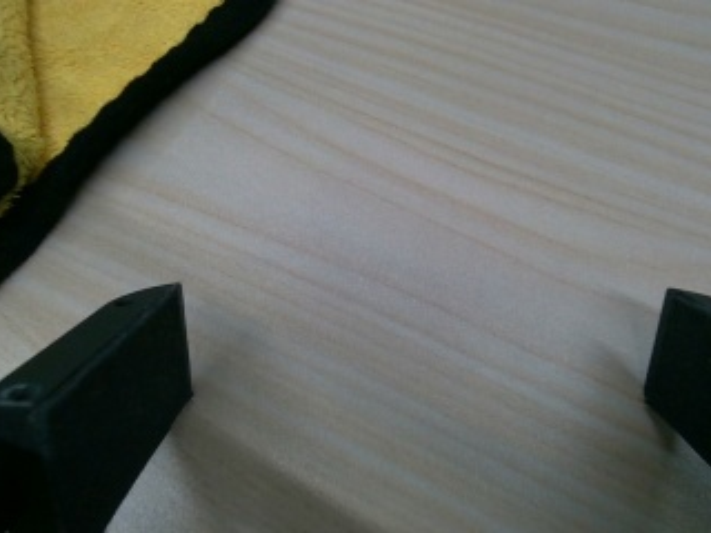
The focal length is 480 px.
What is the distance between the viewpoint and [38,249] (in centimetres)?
11.7

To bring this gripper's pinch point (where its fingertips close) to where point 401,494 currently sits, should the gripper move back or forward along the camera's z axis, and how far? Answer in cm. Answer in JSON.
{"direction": "back", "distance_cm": 2.1}

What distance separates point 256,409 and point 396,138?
0.077m

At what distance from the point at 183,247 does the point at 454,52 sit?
0.319 feet

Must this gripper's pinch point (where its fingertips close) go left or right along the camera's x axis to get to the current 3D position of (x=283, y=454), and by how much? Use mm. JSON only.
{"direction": "left", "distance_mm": 26}

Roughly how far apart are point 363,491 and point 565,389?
0.046 m

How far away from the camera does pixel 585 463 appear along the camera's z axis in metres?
0.092

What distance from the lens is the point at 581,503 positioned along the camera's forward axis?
89mm

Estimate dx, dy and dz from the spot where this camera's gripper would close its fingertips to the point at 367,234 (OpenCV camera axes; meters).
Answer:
(-0.009, -0.014, 0.004)

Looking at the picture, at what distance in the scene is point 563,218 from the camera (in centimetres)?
11.7

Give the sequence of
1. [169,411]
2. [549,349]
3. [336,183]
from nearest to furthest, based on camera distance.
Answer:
[169,411] → [549,349] → [336,183]

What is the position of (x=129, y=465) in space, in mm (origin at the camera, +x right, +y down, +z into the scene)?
(-30, 26, 65)

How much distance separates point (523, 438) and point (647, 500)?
25 mm

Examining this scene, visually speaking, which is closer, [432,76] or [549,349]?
[549,349]

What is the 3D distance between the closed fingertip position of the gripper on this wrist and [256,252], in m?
0.037

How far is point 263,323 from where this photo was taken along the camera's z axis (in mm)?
107

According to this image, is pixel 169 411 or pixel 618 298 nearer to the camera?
pixel 169 411

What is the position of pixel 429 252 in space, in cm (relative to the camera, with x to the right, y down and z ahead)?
(1.8, -0.3, 11.4)

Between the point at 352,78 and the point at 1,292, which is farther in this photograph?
the point at 352,78

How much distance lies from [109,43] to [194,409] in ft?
0.367

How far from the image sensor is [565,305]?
0.107 metres

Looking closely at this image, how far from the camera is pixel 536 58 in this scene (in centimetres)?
14.2

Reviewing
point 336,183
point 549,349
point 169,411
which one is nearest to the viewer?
point 169,411

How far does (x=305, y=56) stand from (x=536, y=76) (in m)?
0.068

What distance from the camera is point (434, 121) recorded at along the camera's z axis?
132mm

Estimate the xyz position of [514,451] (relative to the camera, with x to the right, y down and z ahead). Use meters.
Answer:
(0.031, 0.036, 0.094)

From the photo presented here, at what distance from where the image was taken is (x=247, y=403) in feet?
0.326
